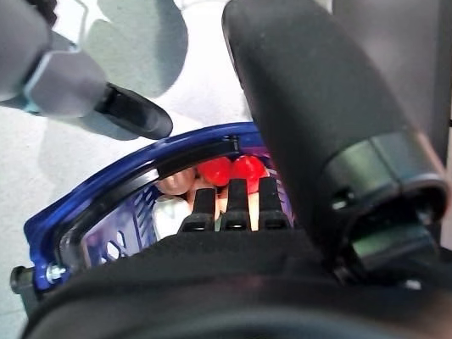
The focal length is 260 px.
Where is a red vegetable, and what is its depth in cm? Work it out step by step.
Position in the image: (214, 170)
Edges: (202, 177), (231, 168)
Apparent size = sqrt((231 - 202)^2 + (177 - 168)^2) = 30 px
True size: about 5.2 cm
Depth = focal length * true size / apparent size = 260 * 5.2 / 30 = 45.1 cm
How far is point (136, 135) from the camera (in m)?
0.494
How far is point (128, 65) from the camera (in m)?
0.472
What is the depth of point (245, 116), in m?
0.551
